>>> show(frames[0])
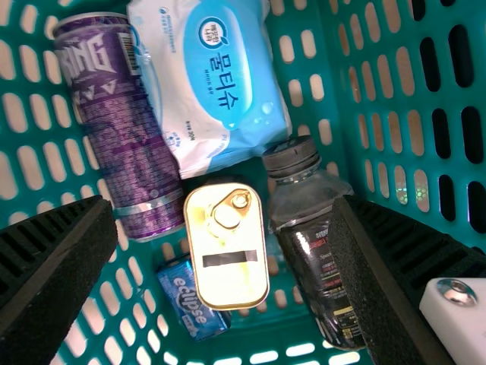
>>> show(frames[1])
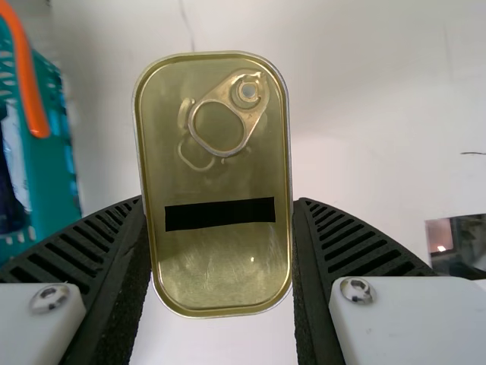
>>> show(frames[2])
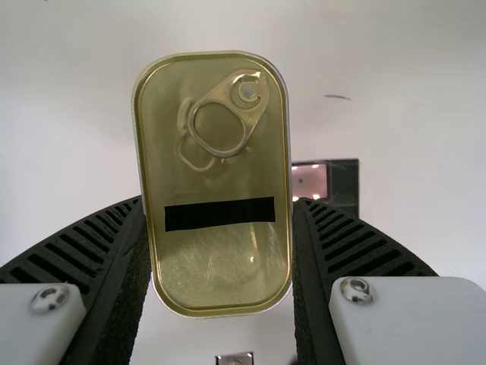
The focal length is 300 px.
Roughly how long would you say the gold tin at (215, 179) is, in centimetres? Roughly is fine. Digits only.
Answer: 10
